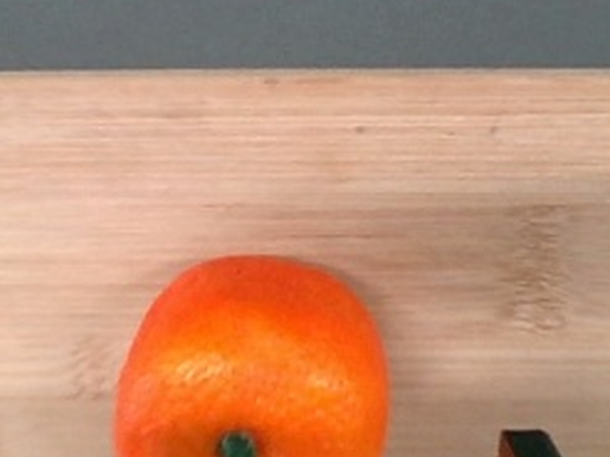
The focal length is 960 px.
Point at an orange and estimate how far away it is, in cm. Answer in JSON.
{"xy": [250, 401], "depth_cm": 21.3}
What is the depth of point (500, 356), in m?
0.27
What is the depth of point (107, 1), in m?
0.27
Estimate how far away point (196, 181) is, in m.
0.26
